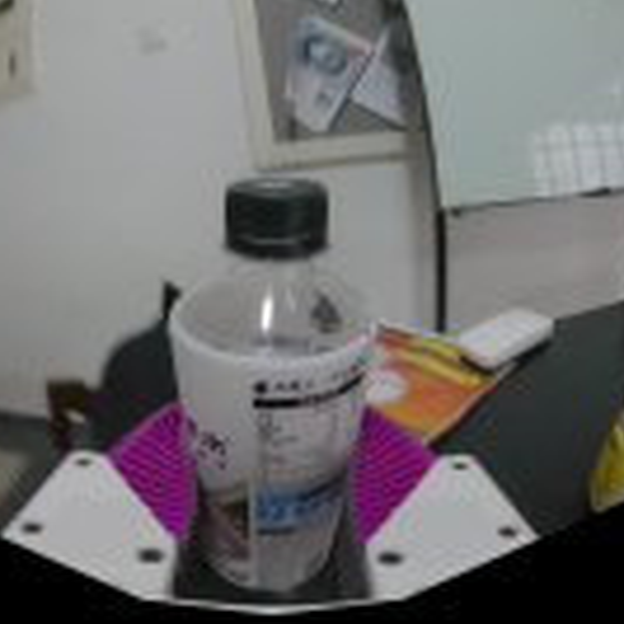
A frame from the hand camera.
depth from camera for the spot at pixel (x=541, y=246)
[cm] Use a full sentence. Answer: The estimated depth of the spot at pixel (x=541, y=246) from the camera is 120.1 centimetres.
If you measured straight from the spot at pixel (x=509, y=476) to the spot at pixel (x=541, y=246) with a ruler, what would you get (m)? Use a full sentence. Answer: The segment joining the spot at pixel (x=509, y=476) and the spot at pixel (x=541, y=246) has a length of 1.153 metres.
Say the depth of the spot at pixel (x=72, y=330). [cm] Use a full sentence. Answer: In this image, the depth of the spot at pixel (x=72, y=330) is roughly 131.0 centimetres.
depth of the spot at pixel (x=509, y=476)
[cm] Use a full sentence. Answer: The spot at pixel (x=509, y=476) appears at a camera distance of 28.0 centimetres.
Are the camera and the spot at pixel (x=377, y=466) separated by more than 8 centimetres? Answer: Yes.
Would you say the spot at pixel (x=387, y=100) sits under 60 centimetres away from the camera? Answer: No.
